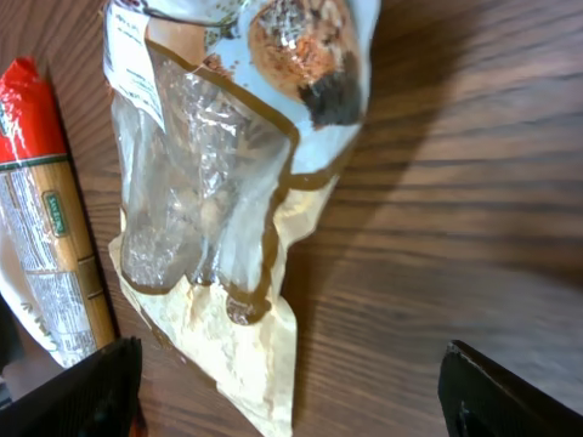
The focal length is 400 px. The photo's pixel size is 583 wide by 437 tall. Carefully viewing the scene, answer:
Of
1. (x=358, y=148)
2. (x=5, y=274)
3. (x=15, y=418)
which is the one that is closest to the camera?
(x=15, y=418)

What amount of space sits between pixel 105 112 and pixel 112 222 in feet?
0.249

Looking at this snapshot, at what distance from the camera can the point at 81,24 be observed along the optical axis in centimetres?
22.5

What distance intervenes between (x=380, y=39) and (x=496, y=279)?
0.079 m

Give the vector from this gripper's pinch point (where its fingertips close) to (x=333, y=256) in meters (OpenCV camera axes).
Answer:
(0.017, -0.020, 0.057)

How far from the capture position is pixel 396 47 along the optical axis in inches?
4.54

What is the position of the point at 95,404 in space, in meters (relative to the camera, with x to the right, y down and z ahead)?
(-0.038, 0.036, 0.076)

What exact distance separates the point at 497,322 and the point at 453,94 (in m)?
0.069

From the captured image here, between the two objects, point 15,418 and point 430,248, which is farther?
point 430,248

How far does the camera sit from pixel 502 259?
4.44 inches

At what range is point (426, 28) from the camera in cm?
10.9

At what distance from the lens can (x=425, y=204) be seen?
123 mm

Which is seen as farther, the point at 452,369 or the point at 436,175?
the point at 436,175

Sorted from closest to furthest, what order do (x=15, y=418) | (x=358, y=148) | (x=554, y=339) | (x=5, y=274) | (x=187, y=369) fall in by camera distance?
(x=15, y=418) < (x=554, y=339) < (x=358, y=148) < (x=187, y=369) < (x=5, y=274)

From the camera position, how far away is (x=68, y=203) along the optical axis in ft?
0.918

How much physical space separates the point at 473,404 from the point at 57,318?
11.91 inches

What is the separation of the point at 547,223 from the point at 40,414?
0.118m

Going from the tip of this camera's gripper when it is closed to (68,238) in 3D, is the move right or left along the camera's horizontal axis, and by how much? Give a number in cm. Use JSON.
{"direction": "left", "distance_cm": 15.9}

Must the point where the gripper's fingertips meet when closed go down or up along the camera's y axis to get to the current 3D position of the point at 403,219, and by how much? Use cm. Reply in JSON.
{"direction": "up", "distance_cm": 3.4}

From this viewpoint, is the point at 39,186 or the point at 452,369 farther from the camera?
the point at 39,186

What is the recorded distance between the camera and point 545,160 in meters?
0.099

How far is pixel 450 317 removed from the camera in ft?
0.419

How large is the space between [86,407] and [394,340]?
0.344ft

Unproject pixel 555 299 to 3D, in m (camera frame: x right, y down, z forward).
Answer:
(0.072, 0.022, 0.107)

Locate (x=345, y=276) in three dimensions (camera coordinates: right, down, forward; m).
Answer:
(0.021, 0.022, 0.151)

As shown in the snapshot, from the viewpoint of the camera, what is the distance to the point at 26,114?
25.9 cm

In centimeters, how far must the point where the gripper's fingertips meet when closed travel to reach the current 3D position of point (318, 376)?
9.0
